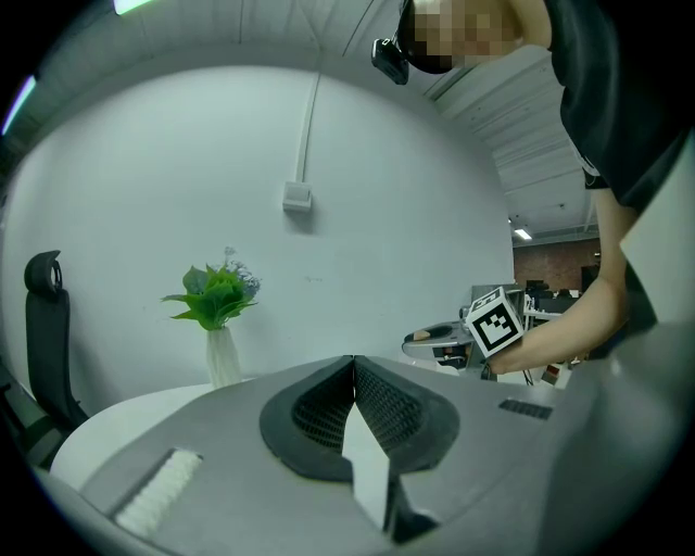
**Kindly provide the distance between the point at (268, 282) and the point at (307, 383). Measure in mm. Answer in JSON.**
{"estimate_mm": 482}

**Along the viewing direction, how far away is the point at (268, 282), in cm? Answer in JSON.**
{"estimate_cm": 49.1}

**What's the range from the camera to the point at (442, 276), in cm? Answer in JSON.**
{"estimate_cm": 76.1}

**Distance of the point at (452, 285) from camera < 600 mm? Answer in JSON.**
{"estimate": false}

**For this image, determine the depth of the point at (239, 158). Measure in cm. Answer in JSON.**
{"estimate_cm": 44.6}

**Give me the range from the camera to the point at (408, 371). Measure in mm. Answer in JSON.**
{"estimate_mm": 82}

